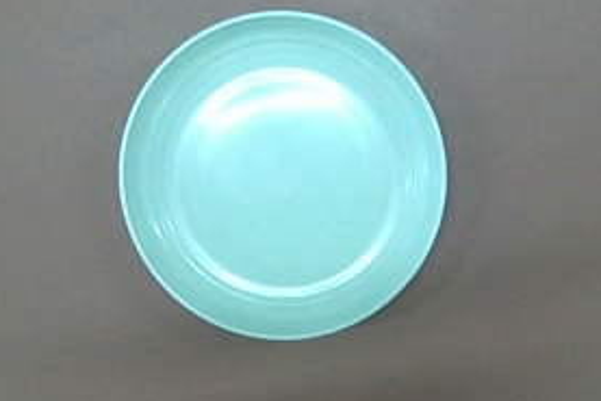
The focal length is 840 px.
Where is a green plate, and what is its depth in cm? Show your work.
Position in the image: (280, 159)
Opposite edges: (283, 11), (283, 339)
Size in pixels = 339 - 11 = 328 px
True size ≈ 19.8 cm
Depth = focal length × true size / size in pixels = 840 × 19.8 / 328 = 50.7 cm
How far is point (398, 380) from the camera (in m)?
0.553
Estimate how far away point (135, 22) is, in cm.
51.5
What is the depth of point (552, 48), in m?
0.513
